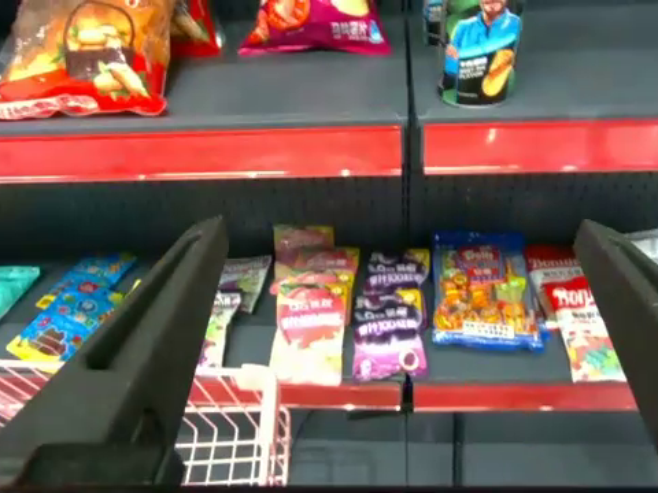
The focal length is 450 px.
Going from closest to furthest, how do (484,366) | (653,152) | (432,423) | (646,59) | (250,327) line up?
(653,152)
(646,59)
(484,366)
(250,327)
(432,423)

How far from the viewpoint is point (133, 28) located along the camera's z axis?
0.435 m

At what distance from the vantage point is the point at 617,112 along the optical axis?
1.104 ft

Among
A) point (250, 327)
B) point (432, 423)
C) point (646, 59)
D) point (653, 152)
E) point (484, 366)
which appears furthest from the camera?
point (432, 423)

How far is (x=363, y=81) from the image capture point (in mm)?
438

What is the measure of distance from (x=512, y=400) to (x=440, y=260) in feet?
0.804

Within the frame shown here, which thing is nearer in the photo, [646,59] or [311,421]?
[646,59]

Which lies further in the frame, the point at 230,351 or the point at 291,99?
the point at 230,351

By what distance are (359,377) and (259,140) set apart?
1.281ft

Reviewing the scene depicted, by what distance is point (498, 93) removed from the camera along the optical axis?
14.30 inches

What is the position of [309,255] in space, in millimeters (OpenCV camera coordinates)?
(-32, 16, 817)

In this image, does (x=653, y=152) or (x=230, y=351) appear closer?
(x=653, y=152)

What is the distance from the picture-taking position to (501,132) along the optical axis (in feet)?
1.151

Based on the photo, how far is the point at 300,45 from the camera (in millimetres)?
509

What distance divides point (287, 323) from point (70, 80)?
425 mm

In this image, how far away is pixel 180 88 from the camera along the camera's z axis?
0.467 metres

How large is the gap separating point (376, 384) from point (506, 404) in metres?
0.193

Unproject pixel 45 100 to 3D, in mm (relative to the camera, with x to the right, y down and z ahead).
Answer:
(-258, -134, 443)

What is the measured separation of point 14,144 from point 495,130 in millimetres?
424

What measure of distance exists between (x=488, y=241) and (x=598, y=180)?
207mm

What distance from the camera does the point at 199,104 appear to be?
428 millimetres

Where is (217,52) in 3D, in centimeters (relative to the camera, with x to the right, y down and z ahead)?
(-12.6, -22.3, 53.5)

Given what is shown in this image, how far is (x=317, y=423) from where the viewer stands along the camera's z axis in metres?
1.000
